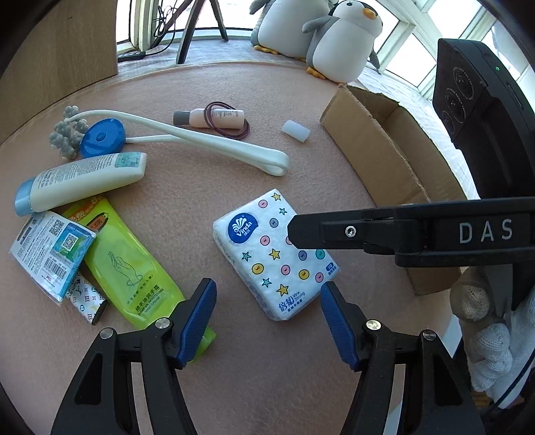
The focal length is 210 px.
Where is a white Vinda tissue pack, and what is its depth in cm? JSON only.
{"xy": [268, 247], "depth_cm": 12.5}
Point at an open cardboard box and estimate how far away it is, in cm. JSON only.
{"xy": [368, 140], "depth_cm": 18.6}
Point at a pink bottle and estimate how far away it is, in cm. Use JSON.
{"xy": [217, 118], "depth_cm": 17.6}
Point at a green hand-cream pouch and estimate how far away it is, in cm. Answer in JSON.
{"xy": [126, 264], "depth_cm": 10.8}
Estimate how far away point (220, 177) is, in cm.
16.8
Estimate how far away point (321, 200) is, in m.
0.189
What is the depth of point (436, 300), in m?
0.188
